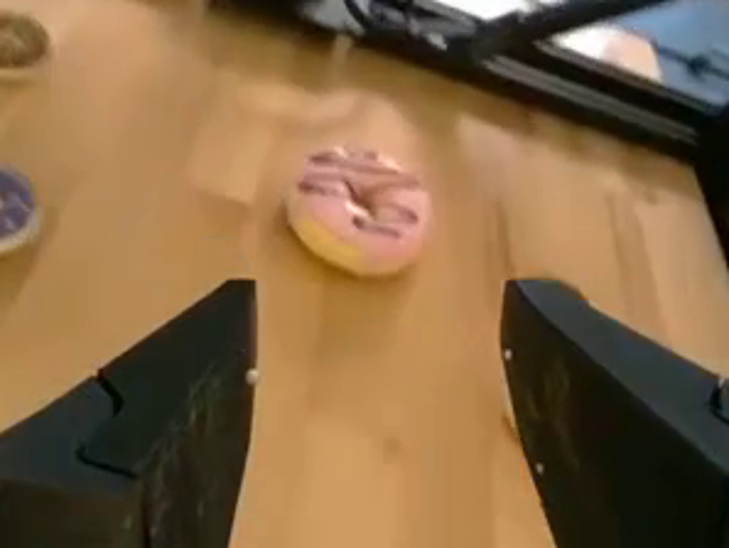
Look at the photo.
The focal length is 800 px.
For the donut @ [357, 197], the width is 8 cm.
